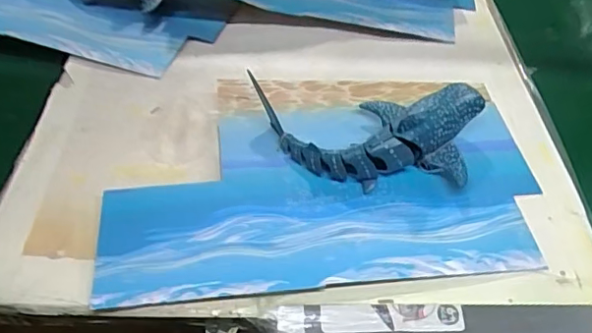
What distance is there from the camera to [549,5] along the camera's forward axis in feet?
3.51

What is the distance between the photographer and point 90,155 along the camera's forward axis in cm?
61.9

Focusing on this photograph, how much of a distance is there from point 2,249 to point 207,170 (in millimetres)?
211

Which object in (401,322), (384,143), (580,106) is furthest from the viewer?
(580,106)

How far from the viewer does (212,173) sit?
23.08 inches

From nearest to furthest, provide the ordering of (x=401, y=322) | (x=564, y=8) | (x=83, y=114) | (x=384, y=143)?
(x=401, y=322) → (x=384, y=143) → (x=83, y=114) → (x=564, y=8)

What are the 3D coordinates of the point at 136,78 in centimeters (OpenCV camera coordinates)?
(-21.1, -11.7, 72.2)

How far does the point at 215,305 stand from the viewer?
0.49 metres

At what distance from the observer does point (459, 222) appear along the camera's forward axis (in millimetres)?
560

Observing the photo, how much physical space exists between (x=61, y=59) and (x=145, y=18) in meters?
0.14

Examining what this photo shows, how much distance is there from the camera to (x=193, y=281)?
0.49 m

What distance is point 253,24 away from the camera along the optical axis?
806 millimetres

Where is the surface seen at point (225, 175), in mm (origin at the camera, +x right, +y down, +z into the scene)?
(-75, 9, 582)

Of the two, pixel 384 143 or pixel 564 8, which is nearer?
pixel 384 143

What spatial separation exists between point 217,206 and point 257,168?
6.4cm

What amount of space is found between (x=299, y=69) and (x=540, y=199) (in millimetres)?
345

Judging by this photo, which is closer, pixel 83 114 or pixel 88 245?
pixel 88 245

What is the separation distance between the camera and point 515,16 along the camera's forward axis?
1081 mm

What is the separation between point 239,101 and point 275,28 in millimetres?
203

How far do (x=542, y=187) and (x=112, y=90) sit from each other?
20.98 inches

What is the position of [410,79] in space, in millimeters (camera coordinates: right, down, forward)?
(152, -116, 727)

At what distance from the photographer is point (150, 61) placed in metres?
0.74
